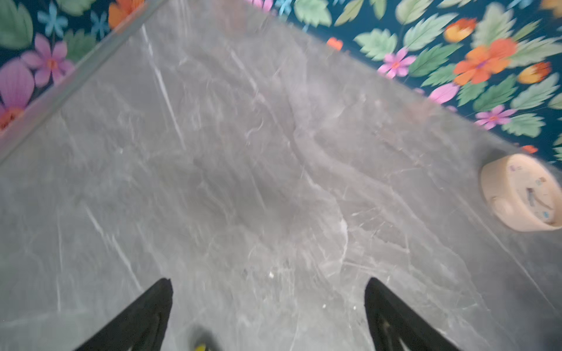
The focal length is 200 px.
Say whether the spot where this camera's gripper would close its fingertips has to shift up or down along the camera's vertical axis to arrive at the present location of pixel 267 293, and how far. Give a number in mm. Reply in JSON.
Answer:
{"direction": "down", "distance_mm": 68}

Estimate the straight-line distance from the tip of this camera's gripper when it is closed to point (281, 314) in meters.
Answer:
0.146

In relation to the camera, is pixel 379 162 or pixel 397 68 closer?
pixel 379 162

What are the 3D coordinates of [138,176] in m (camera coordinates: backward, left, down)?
(-0.226, 0.152, -0.001)

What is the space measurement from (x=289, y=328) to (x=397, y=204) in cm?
22.3

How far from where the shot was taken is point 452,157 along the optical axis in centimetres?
35.9

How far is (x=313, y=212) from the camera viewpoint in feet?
0.850

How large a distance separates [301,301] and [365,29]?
461 mm

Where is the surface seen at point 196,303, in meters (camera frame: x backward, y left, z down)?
(-0.197, 0.074, 0.119)

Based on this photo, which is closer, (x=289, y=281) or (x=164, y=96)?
(x=289, y=281)

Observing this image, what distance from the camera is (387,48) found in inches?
15.55

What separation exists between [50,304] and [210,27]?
1.282ft

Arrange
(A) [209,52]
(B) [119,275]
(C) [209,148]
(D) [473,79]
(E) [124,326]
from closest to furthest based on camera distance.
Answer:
(E) [124,326] → (B) [119,275] → (C) [209,148] → (A) [209,52] → (D) [473,79]

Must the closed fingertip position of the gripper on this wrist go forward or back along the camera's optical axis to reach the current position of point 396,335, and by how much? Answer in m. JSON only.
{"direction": "back", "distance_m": 0.021}

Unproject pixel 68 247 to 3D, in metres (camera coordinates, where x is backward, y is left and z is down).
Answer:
(-0.189, 0.195, 0.064)

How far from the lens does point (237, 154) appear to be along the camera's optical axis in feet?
0.862

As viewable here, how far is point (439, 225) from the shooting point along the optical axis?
29.9 cm

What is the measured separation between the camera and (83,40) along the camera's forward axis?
0.288 meters

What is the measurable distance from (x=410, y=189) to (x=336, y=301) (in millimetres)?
205

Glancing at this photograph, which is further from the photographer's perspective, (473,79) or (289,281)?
(473,79)

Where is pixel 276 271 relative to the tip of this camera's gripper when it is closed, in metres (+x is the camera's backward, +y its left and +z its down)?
(-0.130, -0.007, 0.050)

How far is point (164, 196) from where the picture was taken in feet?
0.735

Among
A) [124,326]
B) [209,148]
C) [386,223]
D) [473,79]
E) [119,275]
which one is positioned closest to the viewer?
[124,326]

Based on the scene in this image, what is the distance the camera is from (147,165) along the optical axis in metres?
0.232

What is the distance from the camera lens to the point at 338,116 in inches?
12.97

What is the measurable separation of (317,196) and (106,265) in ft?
0.801

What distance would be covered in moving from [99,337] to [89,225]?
0.622ft
